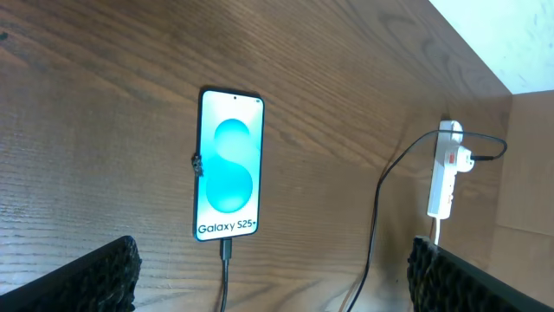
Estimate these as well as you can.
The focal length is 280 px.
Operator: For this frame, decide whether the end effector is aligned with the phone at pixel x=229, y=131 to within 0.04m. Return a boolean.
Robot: false
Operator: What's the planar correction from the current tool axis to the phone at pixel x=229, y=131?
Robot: left by 0.052m / down by 0.036m
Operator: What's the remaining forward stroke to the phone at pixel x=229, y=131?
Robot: 0.210m
